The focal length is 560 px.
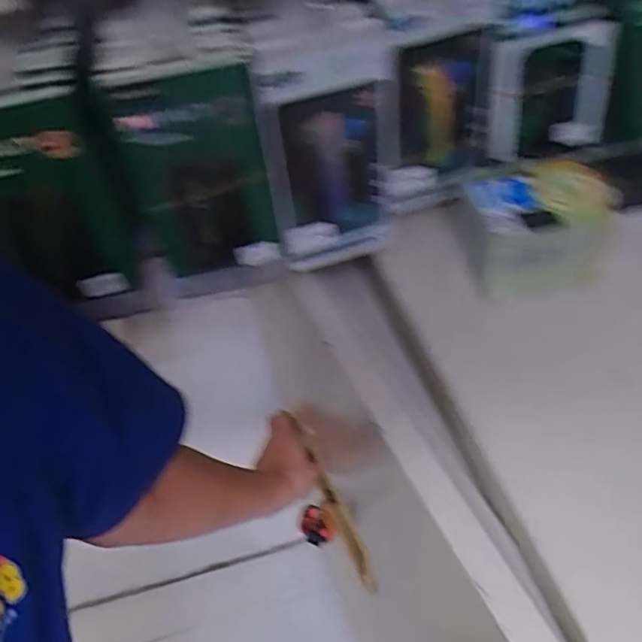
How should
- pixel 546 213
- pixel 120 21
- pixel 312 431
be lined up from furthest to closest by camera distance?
pixel 312 431, pixel 546 213, pixel 120 21

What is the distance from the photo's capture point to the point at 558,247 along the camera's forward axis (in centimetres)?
41.3

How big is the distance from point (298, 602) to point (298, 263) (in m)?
1.159

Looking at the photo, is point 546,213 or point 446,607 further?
point 446,607

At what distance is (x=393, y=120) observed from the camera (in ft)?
1.322

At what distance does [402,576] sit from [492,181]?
111.0cm

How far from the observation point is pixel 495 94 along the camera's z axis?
446 millimetres

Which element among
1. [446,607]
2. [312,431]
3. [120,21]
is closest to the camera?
[120,21]

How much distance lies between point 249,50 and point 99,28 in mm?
120

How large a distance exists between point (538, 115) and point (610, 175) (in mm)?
78

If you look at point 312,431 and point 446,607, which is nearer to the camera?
point 312,431

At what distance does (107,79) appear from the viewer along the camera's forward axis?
13.06 inches

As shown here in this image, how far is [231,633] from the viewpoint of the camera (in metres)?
1.361

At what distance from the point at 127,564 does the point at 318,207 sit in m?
1.296

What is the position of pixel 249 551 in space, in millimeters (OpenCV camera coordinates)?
(-180, 577, 1414)

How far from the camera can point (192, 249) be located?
0.412 metres

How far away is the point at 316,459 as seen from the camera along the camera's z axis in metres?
0.776

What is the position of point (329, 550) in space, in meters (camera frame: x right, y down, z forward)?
(0.021, 0.557, 1.369)

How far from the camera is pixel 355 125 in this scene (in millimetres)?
389

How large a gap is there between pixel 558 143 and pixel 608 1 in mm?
109

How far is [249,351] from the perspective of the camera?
0.759m

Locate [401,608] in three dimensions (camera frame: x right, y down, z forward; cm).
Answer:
(18.6, 66.3, 130.2)
